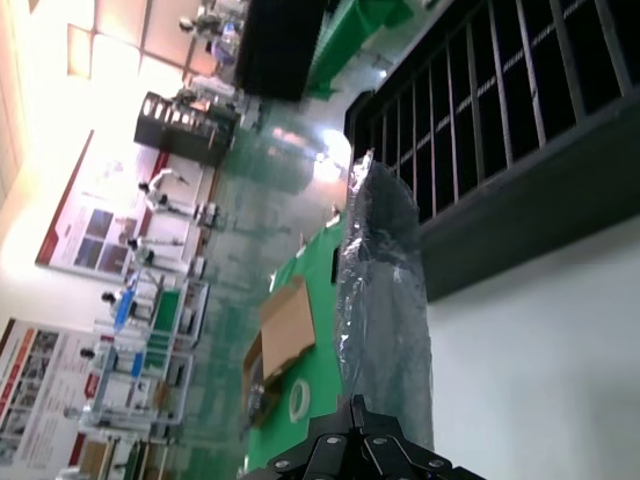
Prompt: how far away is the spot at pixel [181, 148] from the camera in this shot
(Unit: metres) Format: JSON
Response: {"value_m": 8.240}

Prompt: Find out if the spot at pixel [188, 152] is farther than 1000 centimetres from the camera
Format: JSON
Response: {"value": false}

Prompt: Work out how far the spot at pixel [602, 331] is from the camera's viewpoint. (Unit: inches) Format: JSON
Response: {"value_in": 17.2}

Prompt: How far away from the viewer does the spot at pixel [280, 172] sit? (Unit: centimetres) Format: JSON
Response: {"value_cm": 493.6}

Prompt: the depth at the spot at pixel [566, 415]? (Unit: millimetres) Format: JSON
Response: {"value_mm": 447}

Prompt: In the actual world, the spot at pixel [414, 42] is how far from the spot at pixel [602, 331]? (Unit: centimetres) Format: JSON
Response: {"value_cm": 45.6}

